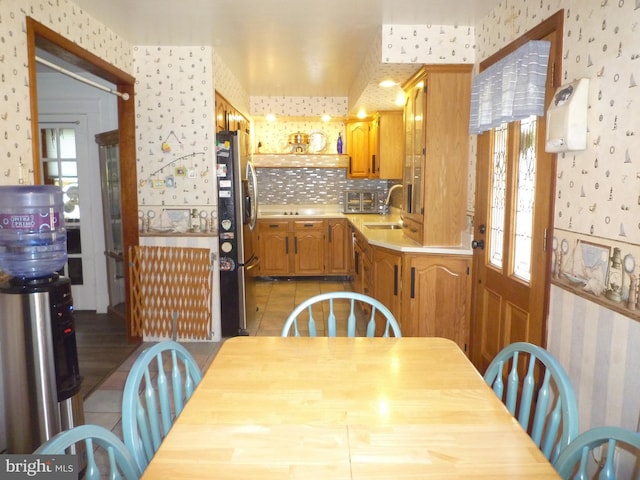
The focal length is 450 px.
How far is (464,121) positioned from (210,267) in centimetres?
227

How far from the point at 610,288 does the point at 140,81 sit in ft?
11.4

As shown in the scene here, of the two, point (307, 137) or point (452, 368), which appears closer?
point (452, 368)

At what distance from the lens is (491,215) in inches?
112

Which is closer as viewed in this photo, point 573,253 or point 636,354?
point 636,354

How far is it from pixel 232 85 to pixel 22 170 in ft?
8.95

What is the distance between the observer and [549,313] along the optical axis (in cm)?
214

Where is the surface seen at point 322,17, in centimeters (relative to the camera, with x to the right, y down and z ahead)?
(2, -149, 299)

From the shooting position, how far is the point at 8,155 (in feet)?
6.84

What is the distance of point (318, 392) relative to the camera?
50.0 inches

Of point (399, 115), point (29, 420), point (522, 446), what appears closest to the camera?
point (522, 446)

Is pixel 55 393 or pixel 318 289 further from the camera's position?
pixel 318 289

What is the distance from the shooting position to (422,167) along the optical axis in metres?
3.28

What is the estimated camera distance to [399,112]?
5363mm

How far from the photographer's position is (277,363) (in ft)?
4.82

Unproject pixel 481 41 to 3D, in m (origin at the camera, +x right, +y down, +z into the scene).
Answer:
(1.08, -1.33, 2.98)

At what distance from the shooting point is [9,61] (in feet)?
6.86

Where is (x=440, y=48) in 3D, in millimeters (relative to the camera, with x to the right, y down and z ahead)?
(840, -1335, 3113)

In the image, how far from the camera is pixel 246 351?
157 centimetres

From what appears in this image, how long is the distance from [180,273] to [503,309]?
8.10 feet

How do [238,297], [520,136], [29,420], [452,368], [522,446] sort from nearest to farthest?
1. [522,446]
2. [452,368]
3. [29,420]
4. [520,136]
5. [238,297]

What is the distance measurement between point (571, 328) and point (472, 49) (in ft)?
6.79

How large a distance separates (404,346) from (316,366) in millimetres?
354
